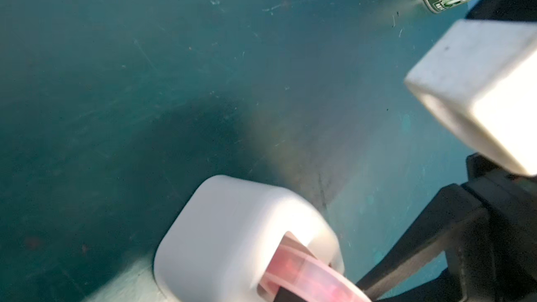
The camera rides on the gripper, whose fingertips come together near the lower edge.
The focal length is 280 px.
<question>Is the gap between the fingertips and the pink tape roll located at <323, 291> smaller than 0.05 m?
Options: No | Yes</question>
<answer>Yes</answer>
